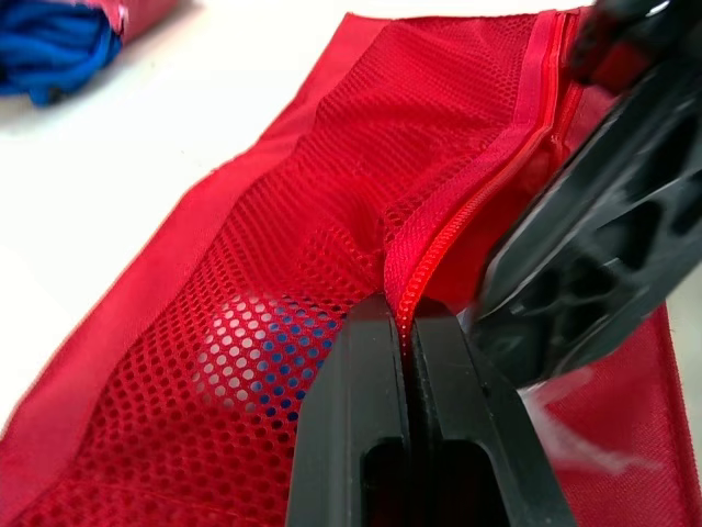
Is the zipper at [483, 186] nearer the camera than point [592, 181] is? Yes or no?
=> no
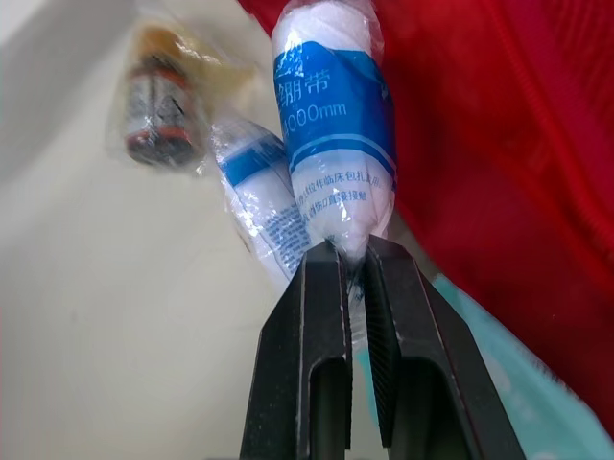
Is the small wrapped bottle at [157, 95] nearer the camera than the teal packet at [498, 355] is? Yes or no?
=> no
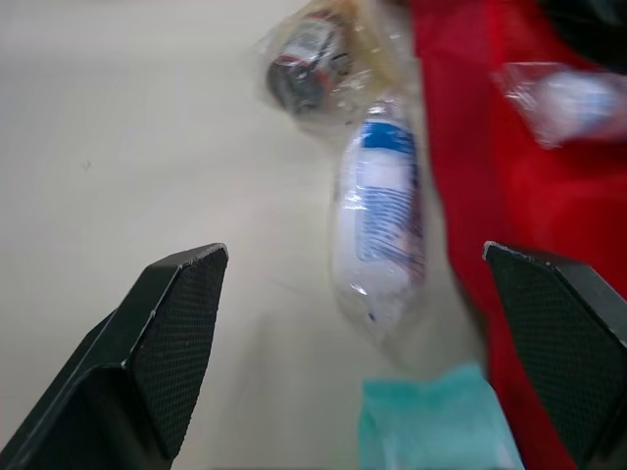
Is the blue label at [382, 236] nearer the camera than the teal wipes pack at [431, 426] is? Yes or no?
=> no
